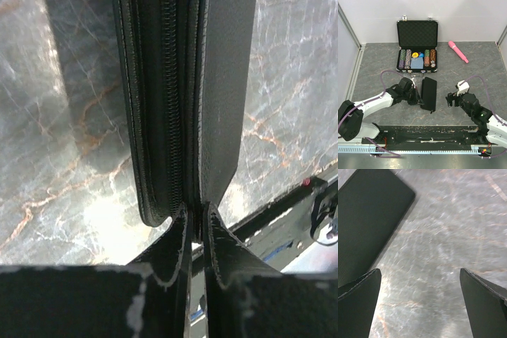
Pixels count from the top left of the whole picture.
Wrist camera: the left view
### From the camera's point of view, is the surface at x=23, y=172 or the pouch at pixel x=181, y=106 farther away?
surface at x=23, y=172

### Which object has the greater depth, the surface at x=117, y=103 or the surface at x=268, y=77?
surface at x=268, y=77

### i need the depth for the surface at x=114, y=119
Use m. Leave out the unit.
0.175

### Please determine how far apart the pouch at pixel x=181, y=106 and the surface at x=23, y=172 are. Use m. Leave out the unit.
0.087

